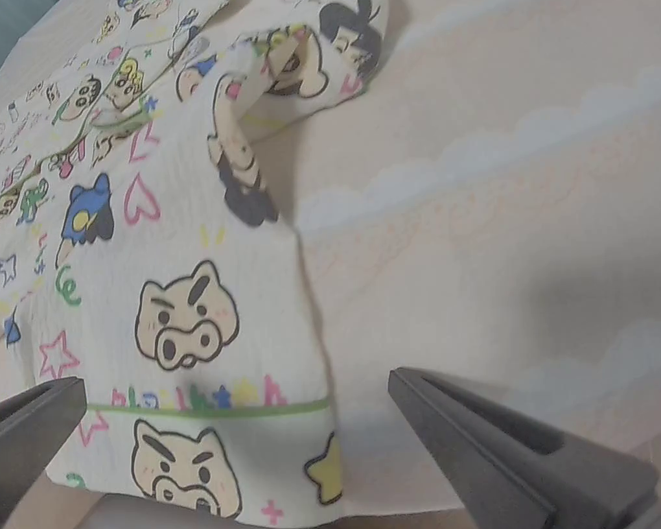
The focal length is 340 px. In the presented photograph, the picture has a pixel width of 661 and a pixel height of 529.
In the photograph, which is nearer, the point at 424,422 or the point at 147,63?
the point at 424,422

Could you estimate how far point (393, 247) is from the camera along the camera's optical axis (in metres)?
0.113

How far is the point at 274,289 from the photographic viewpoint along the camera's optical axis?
115 mm

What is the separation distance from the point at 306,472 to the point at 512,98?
146mm

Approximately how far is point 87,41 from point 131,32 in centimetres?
18.3

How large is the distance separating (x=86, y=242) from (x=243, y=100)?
105 millimetres

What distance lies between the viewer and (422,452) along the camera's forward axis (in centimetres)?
9.7

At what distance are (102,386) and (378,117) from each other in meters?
0.162

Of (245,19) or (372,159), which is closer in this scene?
(372,159)

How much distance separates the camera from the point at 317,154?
0.132 meters

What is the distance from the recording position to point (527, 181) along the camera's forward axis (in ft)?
0.350

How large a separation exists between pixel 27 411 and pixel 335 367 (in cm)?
8.5

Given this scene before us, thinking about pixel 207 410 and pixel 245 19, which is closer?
pixel 207 410

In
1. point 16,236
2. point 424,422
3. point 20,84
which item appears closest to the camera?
point 424,422

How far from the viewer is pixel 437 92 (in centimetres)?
12.7

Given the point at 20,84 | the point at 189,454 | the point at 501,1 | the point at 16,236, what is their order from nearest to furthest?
the point at 189,454
the point at 501,1
the point at 16,236
the point at 20,84

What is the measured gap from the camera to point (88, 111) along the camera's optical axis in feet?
0.698

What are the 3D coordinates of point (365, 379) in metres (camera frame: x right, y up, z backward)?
(0.012, -0.035, -0.104)

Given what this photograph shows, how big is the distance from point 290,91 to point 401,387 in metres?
0.117

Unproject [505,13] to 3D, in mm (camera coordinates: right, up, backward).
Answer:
(89, 108, -129)

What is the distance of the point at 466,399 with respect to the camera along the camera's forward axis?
0.081 meters

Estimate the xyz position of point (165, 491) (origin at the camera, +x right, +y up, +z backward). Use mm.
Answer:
(-55, -88, -106)

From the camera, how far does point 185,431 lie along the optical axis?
10.9 cm
